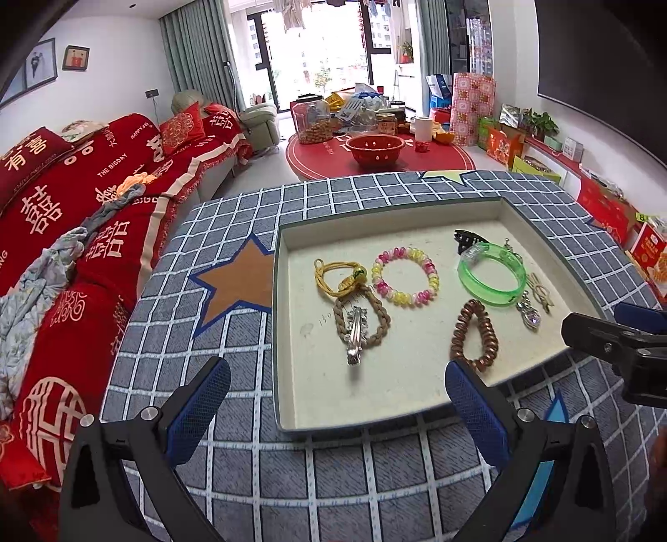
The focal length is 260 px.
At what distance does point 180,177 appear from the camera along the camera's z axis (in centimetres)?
104.7

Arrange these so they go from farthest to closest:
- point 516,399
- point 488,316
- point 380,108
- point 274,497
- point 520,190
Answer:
point 380,108, point 520,190, point 488,316, point 516,399, point 274,497

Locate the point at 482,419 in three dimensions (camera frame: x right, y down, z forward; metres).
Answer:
(0.050, 0.045, 0.069)

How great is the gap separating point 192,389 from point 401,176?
0.429m

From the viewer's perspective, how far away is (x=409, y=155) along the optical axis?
30.47 inches

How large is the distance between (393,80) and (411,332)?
487.3 cm

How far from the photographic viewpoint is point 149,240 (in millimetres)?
785

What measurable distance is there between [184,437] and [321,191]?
391 mm

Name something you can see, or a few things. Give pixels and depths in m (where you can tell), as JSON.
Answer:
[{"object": "silver clip", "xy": [357, 333], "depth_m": 0.200}, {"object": "yellow cord", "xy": [334, 275]}, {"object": "braided band", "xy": [382, 317]}]

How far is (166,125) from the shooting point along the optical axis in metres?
1.446

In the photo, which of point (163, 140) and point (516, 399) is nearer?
point (516, 399)

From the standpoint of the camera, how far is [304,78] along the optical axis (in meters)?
3.290

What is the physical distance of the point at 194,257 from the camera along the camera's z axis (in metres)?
0.320

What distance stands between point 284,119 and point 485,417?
4.439 m

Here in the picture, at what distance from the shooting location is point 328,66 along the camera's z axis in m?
3.161

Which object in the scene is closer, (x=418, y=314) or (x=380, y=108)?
(x=418, y=314)

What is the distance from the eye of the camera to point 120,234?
0.683 meters

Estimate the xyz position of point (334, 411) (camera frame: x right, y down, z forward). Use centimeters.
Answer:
(-0.1, 8.8, 16.6)
